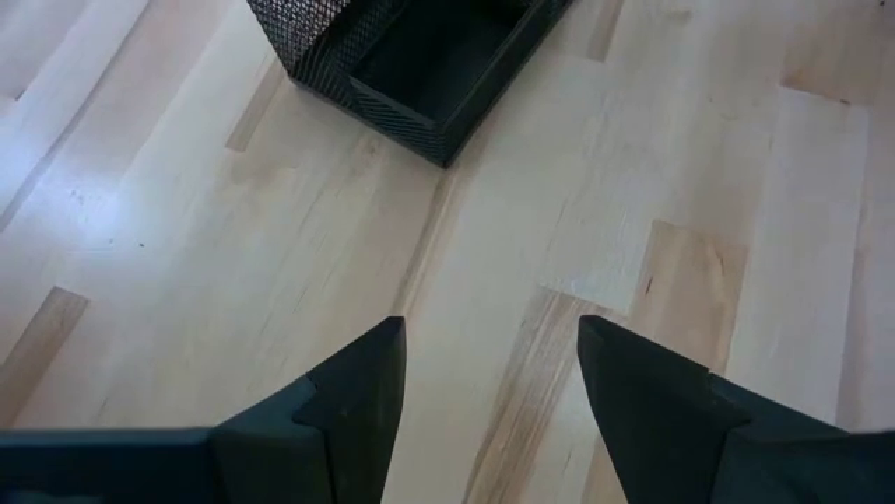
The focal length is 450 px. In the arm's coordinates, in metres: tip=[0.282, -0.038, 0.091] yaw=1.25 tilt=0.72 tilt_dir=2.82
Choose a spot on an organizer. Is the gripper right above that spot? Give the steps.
Organizer: pixel (406, 63)
Where the gripper would land: (475, 378)
Offset right in the image ≈ -0.035 m
Offset up in the image ≈ 0.162 m
Image right, in the arm's axes = (cos(yaw), sin(yaw)) = (cos(1.25), sin(1.25)) = (0.315, 0.949)
Image up, in the arm's axes = (-sin(yaw), cos(yaw)) = (-0.949, 0.315)
Move = offset right × image right + offset up × image up = -0.035 × (0.315, 0.949) + 0.162 × (-0.949, 0.315) = (-0.165, 0.018) m
Target = tip + move = (0.282, -0.038) + (-0.165, 0.018) = (0.117, -0.020) m
Length of the move = √((-0.165)² + 0.018²) = 0.166 m
Lined up (within 0.02 m)? 0.166 ≥ 0.02, so no
